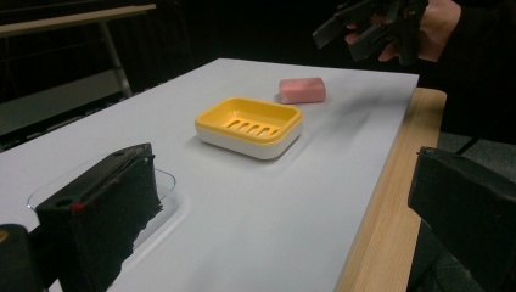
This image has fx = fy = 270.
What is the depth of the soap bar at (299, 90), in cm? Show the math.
Actual size ≈ 7.4 cm
Edge pixels: (280, 90), (325, 90)
Size in pixels = 325 − 280 = 45 px
Depth = focal length × actual size ÷ size in pixels = 270 × 7.4 ÷ 45 = 44.4 cm
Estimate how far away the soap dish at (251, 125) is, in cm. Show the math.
Actual size ≈ 13.7 cm
Edge pixels: (197, 116), (297, 137)
Size in pixels = √((297 − 197)² + (137 − 116)²) = 102 px
Depth = focal length × actual size ÷ size in pixels = 270 × 13.7 ÷ 102 = 36.3 cm
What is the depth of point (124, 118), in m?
0.468
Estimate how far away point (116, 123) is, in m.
0.456
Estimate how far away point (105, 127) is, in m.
0.447
